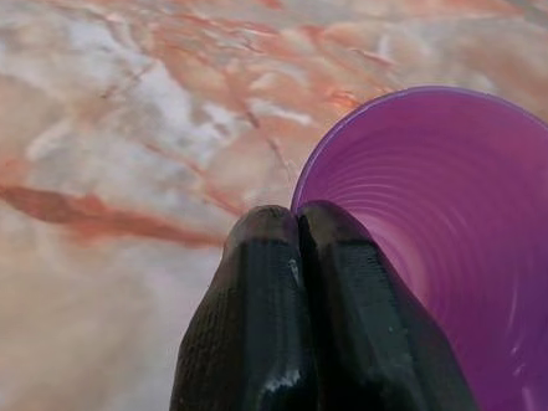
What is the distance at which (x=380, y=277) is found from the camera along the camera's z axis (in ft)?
0.226

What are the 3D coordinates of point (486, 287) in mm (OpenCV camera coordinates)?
(62, 24, 153)

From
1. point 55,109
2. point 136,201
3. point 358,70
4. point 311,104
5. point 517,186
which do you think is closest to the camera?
point 517,186

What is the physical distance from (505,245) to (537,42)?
0.327 m

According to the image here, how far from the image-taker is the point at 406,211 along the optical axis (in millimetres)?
168

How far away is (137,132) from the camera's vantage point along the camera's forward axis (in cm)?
25.8

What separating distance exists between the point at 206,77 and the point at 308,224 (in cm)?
22.5

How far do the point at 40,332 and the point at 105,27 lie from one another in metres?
0.193

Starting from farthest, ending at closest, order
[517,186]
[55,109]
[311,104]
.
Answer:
[311,104] → [55,109] → [517,186]

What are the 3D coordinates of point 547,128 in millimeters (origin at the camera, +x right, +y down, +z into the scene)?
(64, -18, 122)

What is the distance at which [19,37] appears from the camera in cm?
28.1

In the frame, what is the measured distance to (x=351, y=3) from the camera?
15.01 inches

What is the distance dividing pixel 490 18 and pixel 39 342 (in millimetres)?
402

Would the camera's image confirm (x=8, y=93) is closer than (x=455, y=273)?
No

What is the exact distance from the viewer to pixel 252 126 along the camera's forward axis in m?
0.278

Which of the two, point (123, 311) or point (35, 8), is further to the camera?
point (35, 8)

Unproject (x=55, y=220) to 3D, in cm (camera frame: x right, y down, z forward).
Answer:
(-9.5, 0.6, 21.8)

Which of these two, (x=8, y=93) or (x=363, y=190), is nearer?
(x=363, y=190)

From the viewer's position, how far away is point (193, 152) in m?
0.258

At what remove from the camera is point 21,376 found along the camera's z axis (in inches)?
7.01

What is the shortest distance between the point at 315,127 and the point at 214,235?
0.096m

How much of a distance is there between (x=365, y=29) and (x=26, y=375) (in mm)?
304

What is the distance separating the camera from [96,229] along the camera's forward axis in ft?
0.720
